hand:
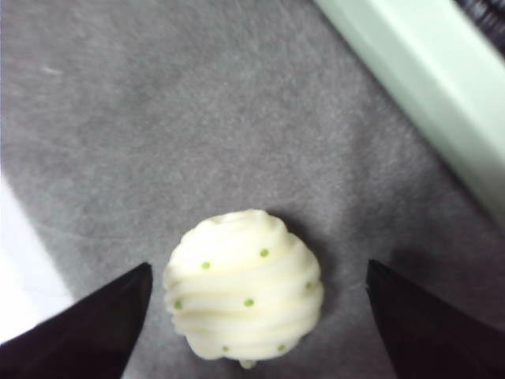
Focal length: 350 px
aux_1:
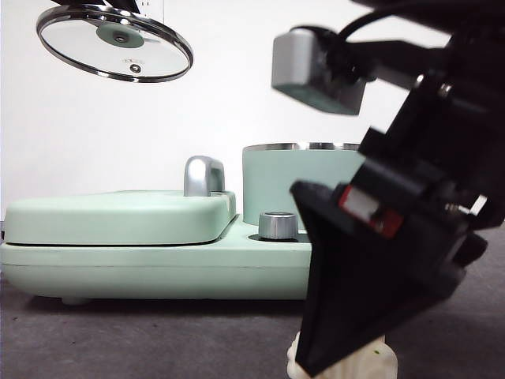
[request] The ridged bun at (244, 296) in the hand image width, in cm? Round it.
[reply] The ridged bun at (244, 296) in the hand image is approximately 5 cm in width.
